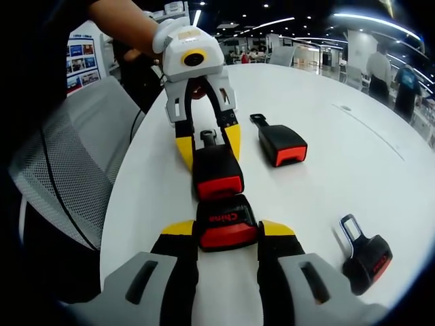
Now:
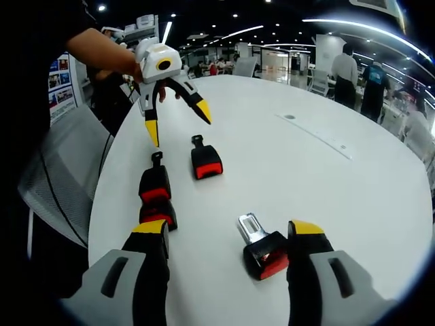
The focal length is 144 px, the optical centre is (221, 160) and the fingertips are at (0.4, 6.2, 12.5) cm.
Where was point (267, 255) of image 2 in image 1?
[377, 264]
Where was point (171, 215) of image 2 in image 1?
[250, 212]
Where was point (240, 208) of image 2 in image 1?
[333, 206]
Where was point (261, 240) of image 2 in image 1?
[366, 247]
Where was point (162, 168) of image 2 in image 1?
[225, 149]
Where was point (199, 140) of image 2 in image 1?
[261, 120]
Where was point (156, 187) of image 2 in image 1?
[223, 175]
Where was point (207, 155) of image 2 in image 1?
[286, 136]
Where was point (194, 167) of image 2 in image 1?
[273, 150]
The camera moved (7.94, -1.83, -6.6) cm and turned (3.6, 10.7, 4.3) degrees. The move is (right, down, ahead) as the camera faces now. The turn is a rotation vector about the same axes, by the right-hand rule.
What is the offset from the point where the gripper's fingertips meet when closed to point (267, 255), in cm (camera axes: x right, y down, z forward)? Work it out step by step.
Same point in image 1: (377, 264)
Lens distortion: too large to triangulate
Depth by eye ≈ 12.2 cm
Right of the camera ≈ 4.8 cm
Down from the camera ≈ 10.0 cm
From the fingertips = (right, down, depth) − fingertips = (4.8, 10.0, 12.2) − (0.4, 6.2, 12.5) = (4.4, 3.8, -0.3) cm
Between the fingers? no
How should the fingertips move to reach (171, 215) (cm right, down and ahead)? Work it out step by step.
Same point in image 1: (250, 212)
Lens distortion: too large to triangulate
Depth by eye ≈ 17.5 cm
Right of the camera ≈ -6.7 cm
Down from the camera ≈ 7.4 cm
From the fingertips = (right, down, depth) − fingertips = (-6.7, 7.4, 17.5) − (0.4, 6.2, 12.5) = (-7.1, 1.2, 5.0) cm
Between the fingers? no
